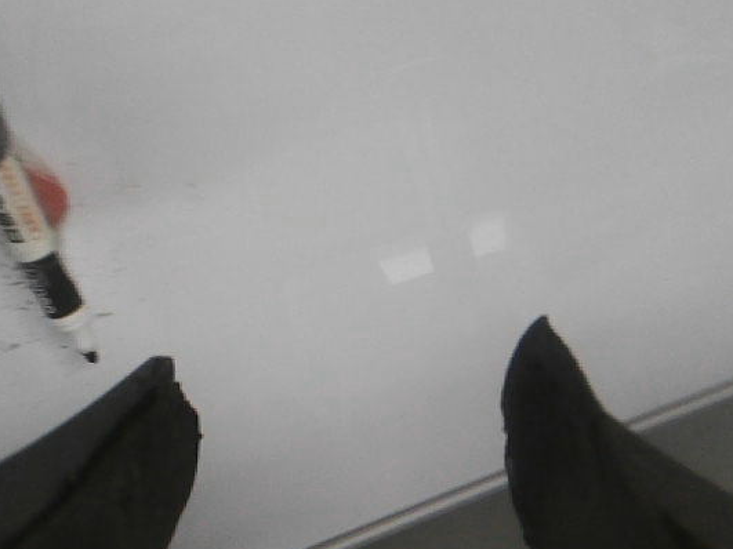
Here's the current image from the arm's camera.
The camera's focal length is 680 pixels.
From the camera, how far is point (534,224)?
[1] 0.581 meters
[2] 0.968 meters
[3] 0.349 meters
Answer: [3] 0.349 meters
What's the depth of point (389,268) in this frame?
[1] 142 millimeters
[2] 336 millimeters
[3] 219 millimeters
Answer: [2] 336 millimeters
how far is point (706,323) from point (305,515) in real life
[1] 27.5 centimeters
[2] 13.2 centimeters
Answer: [1] 27.5 centimeters
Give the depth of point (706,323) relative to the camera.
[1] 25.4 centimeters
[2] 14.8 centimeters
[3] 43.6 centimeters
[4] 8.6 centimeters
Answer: [3] 43.6 centimeters
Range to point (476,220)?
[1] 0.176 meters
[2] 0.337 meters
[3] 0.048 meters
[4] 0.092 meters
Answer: [2] 0.337 meters
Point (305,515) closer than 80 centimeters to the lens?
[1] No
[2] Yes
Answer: [2] Yes
